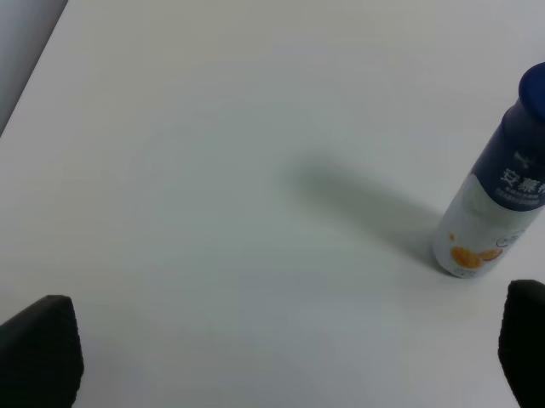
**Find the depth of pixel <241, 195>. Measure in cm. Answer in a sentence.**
In camera coordinates, pixel <241, 195> has a depth of 42.6 cm.

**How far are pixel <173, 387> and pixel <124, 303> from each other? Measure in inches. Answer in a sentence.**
A string stretched from pixel <173, 387> to pixel <124, 303> would measure 2.8 in.

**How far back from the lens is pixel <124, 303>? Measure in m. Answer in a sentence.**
The camera sees pixel <124, 303> at a depth of 0.374 m.

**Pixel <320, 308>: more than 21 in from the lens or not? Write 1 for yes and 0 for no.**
0

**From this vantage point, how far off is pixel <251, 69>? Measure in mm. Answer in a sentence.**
From the lens, pixel <251, 69> is about 503 mm away.

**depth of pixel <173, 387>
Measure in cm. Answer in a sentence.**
Pixel <173, 387> has a depth from the camera of 34.5 cm.

